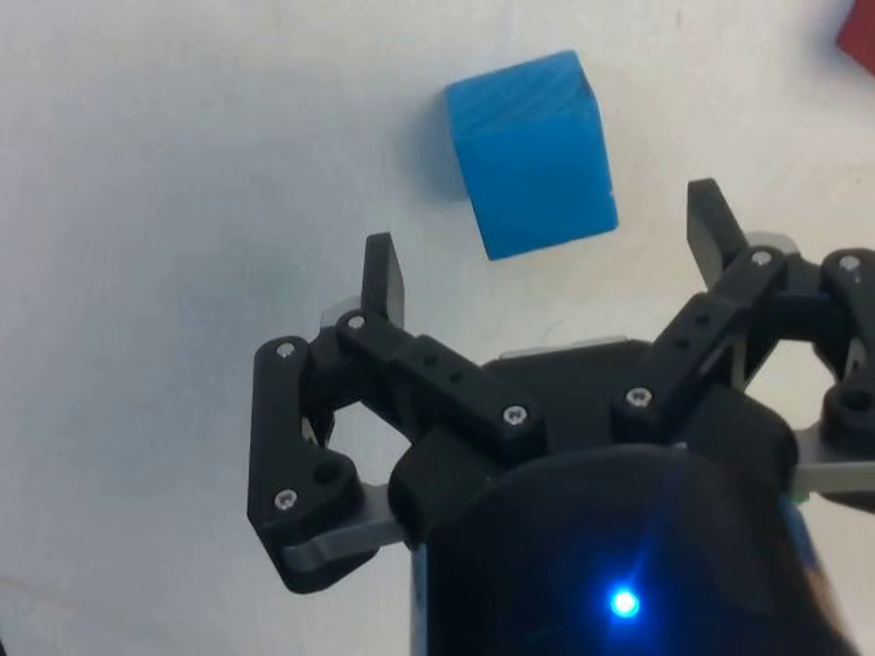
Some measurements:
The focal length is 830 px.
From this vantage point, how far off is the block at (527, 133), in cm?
Around 26.9cm.

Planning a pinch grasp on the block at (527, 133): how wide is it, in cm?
4.7cm wide.

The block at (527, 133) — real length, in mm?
Best guess, 67mm.

